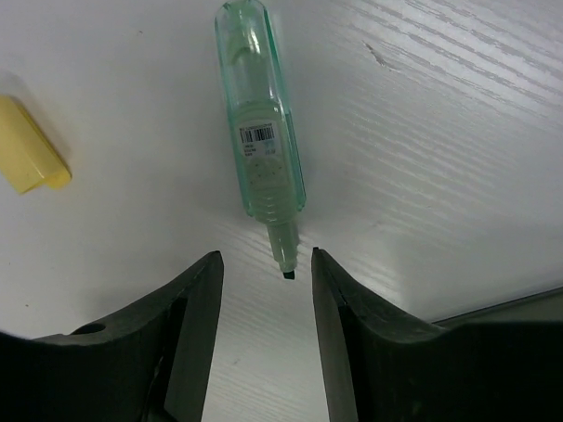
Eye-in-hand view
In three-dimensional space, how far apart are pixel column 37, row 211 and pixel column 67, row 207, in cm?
A string stretched from pixel column 37, row 211 to pixel column 67, row 207 would measure 1.8 cm.
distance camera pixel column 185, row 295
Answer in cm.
Pixel column 185, row 295 has a depth from the camera of 9.5 cm.
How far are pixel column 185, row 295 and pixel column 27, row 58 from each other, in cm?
In the real scene, pixel column 185, row 295 and pixel column 27, row 58 are separated by 13.8 cm, point to point.
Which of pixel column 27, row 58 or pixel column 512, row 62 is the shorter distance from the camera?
For pixel column 27, row 58 versus pixel column 512, row 62, closer to the camera is pixel column 512, row 62.
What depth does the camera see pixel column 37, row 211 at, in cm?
The estimated depth of pixel column 37, row 211 from the camera is 18.6 cm.
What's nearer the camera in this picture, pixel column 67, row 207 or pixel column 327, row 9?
Looking at pixel column 67, row 207 and pixel column 327, row 9, the camera sits closer to pixel column 327, row 9.
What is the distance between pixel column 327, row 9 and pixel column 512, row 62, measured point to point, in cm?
The distance separating pixel column 327, row 9 and pixel column 512, row 62 is roughly 7.1 cm.
